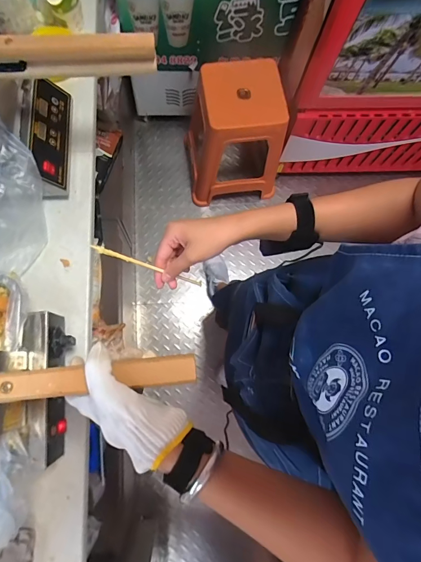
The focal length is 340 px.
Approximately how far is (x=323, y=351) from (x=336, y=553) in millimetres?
181

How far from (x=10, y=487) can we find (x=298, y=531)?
1.112ft

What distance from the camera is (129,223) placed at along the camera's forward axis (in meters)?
1.420

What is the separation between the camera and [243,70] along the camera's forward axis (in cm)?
115.1

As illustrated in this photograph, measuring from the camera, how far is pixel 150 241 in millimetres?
1464

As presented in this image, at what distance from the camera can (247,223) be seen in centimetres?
41.0

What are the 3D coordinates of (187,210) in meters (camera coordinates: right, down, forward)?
(-0.107, -0.322, 1.511)

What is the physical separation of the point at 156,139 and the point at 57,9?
2.972 feet

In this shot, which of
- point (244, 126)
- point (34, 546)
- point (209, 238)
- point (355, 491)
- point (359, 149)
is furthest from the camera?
point (359, 149)

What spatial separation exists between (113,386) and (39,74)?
0.465 meters

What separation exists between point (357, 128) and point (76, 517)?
138.3 cm

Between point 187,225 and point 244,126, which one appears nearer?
point 187,225

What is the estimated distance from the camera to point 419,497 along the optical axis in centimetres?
21.4

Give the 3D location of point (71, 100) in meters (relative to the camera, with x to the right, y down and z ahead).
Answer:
(-0.287, -0.374, 0.679)

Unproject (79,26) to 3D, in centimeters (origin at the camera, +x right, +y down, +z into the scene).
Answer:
(-29.4, -56.9, 73.0)

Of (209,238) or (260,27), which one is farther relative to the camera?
(260,27)

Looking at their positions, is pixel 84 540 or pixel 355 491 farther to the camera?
pixel 84 540

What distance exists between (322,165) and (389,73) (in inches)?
18.33

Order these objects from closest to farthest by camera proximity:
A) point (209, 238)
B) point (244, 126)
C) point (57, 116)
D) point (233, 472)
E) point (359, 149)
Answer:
point (233, 472) → point (209, 238) → point (57, 116) → point (244, 126) → point (359, 149)

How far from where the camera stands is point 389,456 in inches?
9.11

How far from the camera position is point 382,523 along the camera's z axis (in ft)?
0.782

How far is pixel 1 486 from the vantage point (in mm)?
423

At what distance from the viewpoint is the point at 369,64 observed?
986 mm
